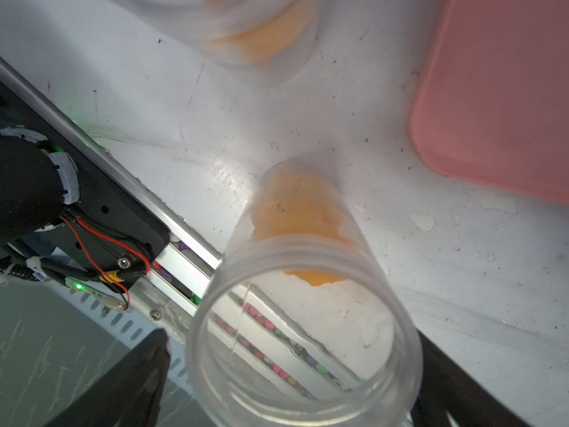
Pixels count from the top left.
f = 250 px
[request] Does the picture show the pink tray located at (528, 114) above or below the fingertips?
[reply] above
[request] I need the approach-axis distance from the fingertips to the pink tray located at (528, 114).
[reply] 9.7 centimeters
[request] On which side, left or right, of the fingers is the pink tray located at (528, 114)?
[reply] right
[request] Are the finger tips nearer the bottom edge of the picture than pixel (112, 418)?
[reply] no
